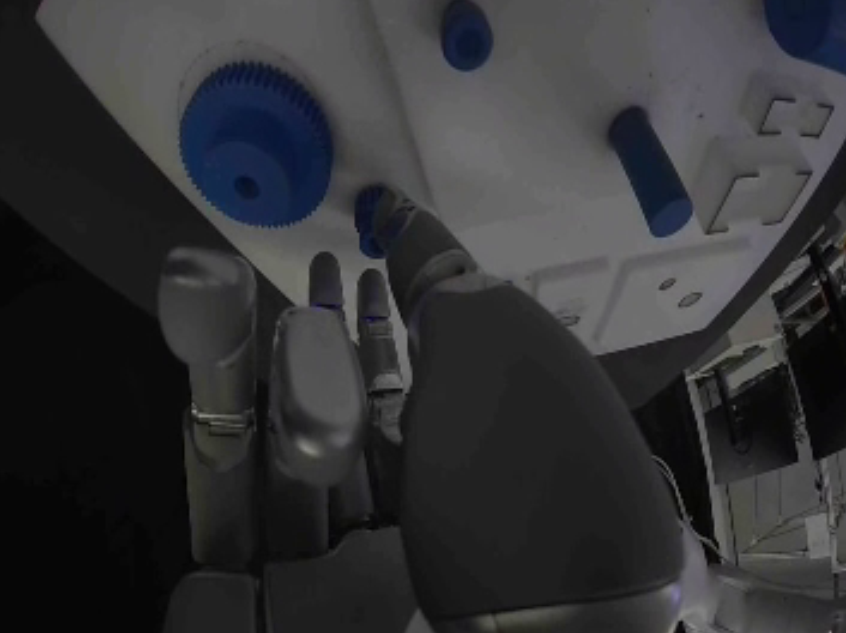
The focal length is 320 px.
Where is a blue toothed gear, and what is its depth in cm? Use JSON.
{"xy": [257, 142], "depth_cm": 9.1}
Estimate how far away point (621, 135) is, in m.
0.10
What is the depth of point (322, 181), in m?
0.12
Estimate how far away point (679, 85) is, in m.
0.08
